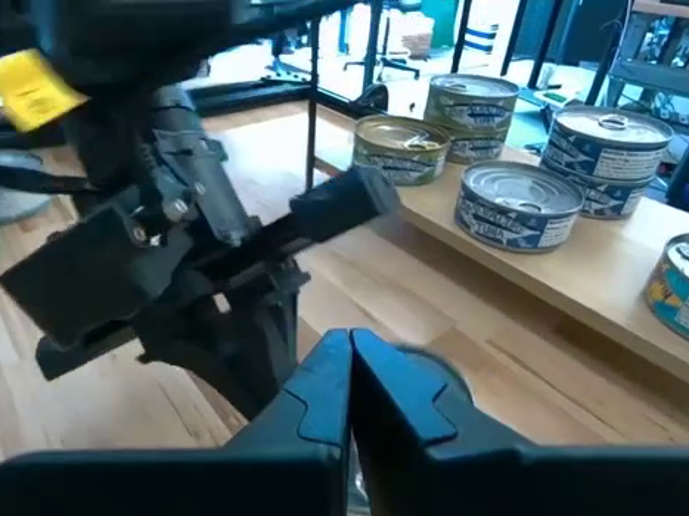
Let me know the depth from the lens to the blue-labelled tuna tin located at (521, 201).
about 33.5 cm

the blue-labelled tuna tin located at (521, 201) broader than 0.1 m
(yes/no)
no

